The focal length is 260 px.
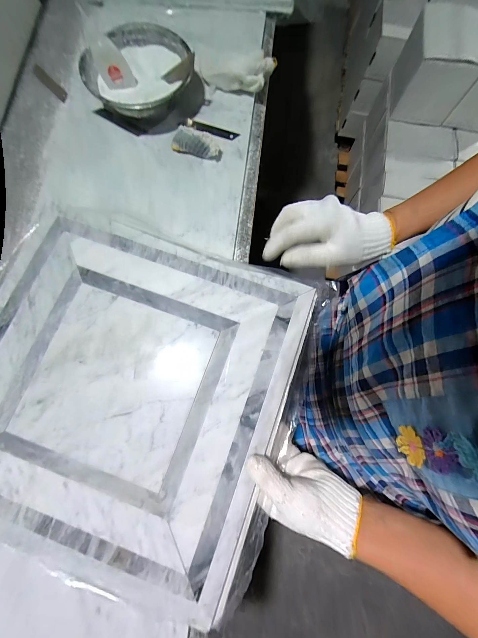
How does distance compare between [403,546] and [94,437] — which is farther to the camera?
[94,437]

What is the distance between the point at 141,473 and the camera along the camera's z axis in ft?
1.01

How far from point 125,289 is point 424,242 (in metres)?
0.34

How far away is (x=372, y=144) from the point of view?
40.11 inches

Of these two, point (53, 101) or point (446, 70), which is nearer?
point (53, 101)

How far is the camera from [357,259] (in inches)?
12.47

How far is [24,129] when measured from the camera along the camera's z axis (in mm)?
451

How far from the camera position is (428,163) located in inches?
36.14

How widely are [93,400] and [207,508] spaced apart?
0.18 m

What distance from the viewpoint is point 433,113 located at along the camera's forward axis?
37.25 inches

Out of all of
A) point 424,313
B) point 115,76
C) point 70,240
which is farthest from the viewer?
point 115,76

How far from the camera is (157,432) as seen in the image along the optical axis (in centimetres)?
32.0

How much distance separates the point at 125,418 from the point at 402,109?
123.4cm

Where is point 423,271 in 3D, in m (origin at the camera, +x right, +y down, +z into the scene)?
(0.123, -0.032, 0.177)

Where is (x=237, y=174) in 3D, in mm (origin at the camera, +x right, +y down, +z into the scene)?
(-3, -232, 425)

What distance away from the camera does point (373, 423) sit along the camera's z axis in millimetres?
236

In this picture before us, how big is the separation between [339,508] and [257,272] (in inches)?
11.38

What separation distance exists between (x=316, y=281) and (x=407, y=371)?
203 mm

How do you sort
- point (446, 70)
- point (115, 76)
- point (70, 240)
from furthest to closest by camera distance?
point (446, 70)
point (115, 76)
point (70, 240)

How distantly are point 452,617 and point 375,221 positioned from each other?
0.39 meters

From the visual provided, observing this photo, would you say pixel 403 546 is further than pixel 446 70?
No

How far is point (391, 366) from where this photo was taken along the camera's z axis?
203 millimetres

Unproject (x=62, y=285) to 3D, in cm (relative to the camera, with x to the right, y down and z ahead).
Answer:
(-24.1, -4.6, 36.2)
